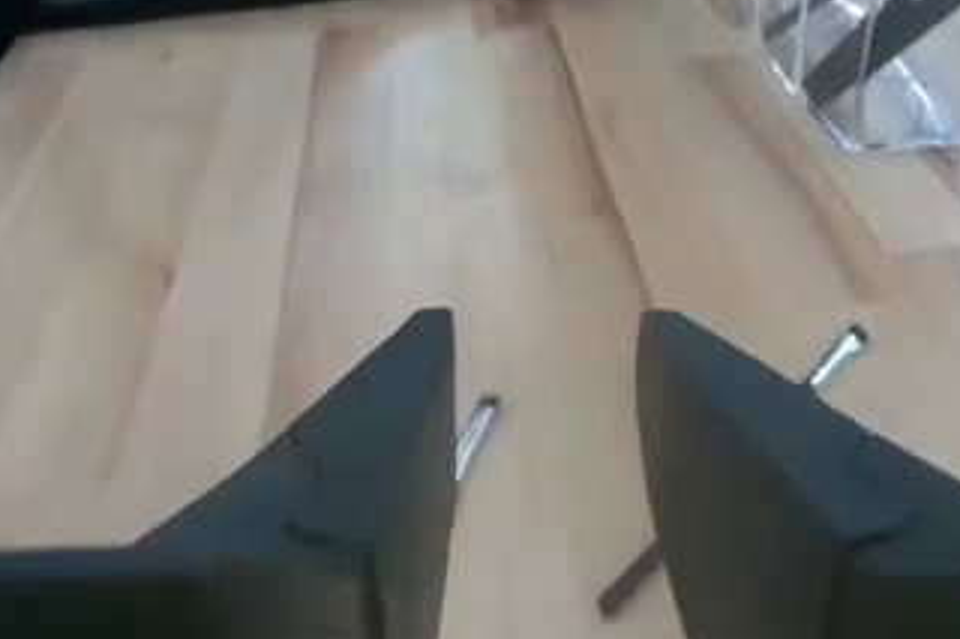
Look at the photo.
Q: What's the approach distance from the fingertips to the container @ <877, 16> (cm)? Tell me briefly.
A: 31.1 centimetres.
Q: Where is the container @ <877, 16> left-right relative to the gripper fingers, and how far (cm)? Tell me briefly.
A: Should be 16.3 centimetres right.
